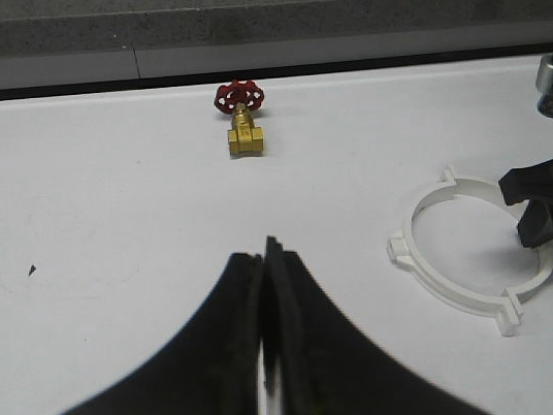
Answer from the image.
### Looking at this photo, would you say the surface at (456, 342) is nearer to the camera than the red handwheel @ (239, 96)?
Yes

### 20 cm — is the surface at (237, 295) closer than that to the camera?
Yes

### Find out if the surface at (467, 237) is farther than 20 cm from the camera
Yes

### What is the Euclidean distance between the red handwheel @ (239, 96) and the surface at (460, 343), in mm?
Around 300 mm

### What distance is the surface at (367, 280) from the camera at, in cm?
Around 41.2 cm

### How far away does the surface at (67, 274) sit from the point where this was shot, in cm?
Around 41.1 cm

